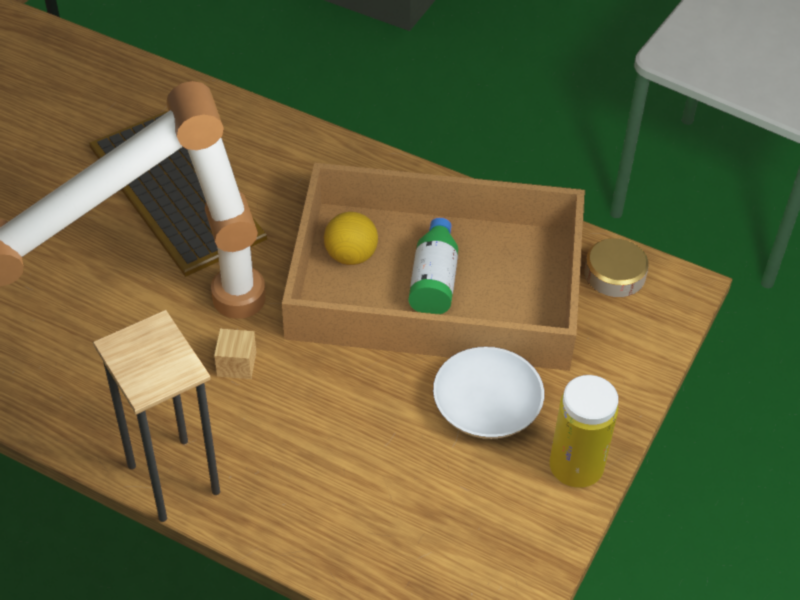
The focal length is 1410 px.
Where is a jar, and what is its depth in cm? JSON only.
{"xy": [583, 431], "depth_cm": 164.3}
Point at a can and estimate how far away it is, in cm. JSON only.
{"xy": [616, 267], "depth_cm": 192.7}
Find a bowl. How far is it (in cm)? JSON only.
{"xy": [488, 392], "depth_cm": 182.7}
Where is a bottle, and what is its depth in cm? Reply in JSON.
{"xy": [434, 269], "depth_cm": 188.4}
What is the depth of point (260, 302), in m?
1.90
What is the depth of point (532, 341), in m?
1.82
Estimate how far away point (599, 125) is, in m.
3.48
